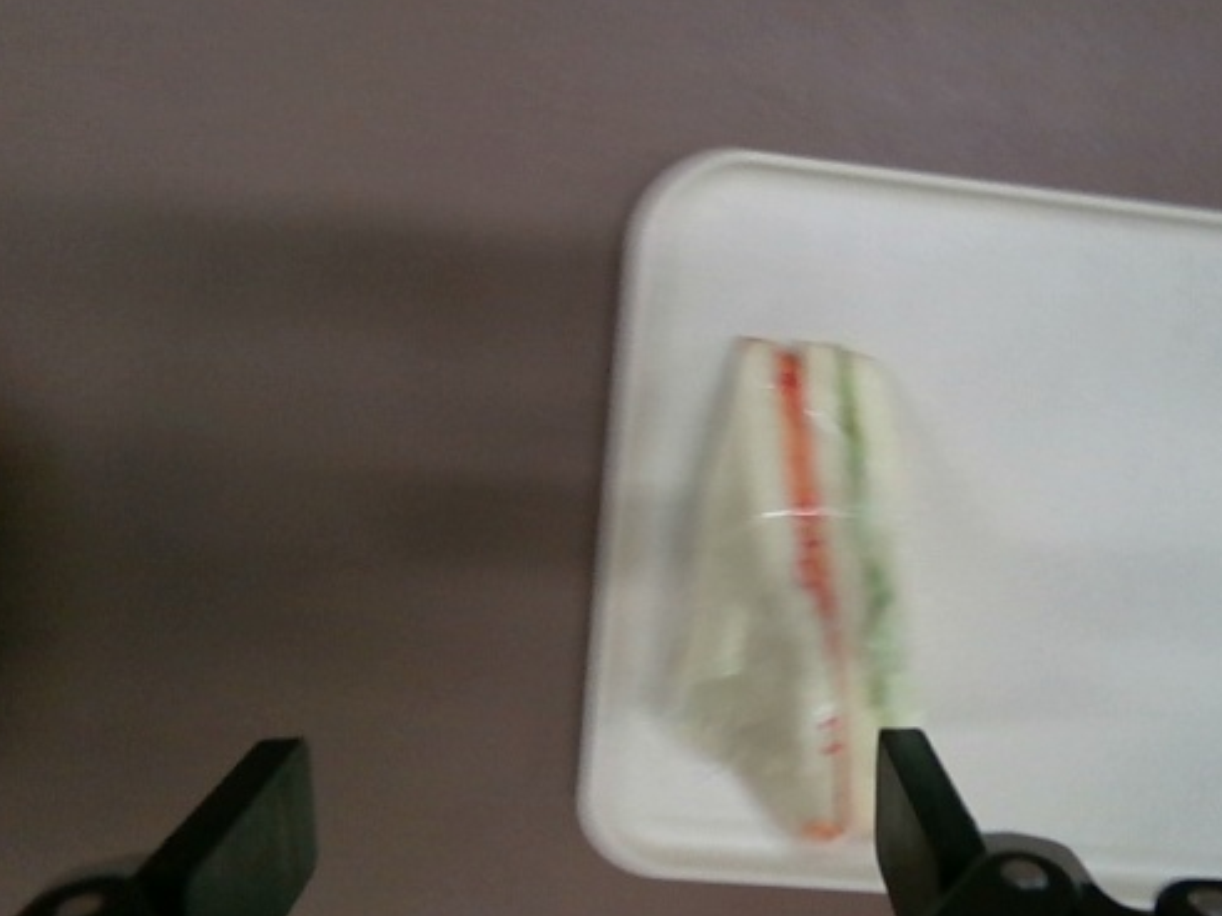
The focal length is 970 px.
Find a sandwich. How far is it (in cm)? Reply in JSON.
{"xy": [807, 571], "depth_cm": 29.0}
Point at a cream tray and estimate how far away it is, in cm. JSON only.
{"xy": [1170, 434], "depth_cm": 32.9}
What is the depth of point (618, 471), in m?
0.326
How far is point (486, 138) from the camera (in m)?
0.299
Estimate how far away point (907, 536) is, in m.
0.336
